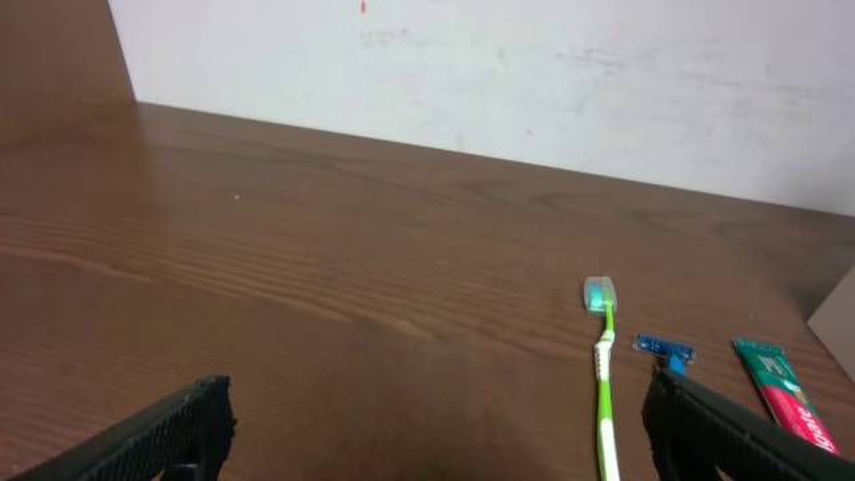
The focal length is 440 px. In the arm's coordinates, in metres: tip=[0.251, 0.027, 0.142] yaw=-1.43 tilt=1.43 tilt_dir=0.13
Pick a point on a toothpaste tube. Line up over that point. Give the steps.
Toothpaste tube: at (764, 360)
Going straight down, the gripper lands: below the picture
Error right in the picture ≈ 0.267 m
Error up in the picture ≈ 0.157 m
Picture right, in the arm's axes = (cos(yaw), sin(yaw)) = (cos(-1.43), sin(-1.43)) = (0.140, -0.990)
Picture up, in the arm's axes = (-sin(yaw), cos(yaw)) = (0.990, 0.140)
Move = error right × picture right + error up × picture up = 0.267 × (0.140, -0.990) + 0.157 × (0.990, 0.140) = (0.193, -0.242) m
Goal = tip + move = (0.251, 0.027) + (0.193, -0.242) = (0.444, -0.215) m
Length of the move = √(0.193² + (-0.242)²) = 0.310 m
Lined up already (within 0.02 m)? 0.310 ≥ 0.02, so no
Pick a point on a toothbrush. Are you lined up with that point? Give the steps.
Toothbrush: at (601, 298)
Going straight down, the gripper lands: below the picture
Error right in the picture ≈ 0.158 m
Error up in the picture ≈ 0.210 m
Picture right, in the arm's axes = (cos(yaw), sin(yaw)) = (cos(-1.43), sin(-1.43)) = (0.140, -0.990)
Picture up, in the arm's axes = (-sin(yaw), cos(yaw)) = (0.990, 0.140)
Move = error right × picture right + error up × picture up = 0.158 × (0.140, -0.990) + 0.210 × (0.990, 0.140) = (0.230, -0.127) m
Goal = tip + move = (0.251, 0.027) + (0.230, -0.127) = (0.481, -0.100) m
Length of the move = √(0.230² + (-0.127)²) = 0.263 m
Lined up (within 0.02 m)? 0.263 ≥ 0.02, so no
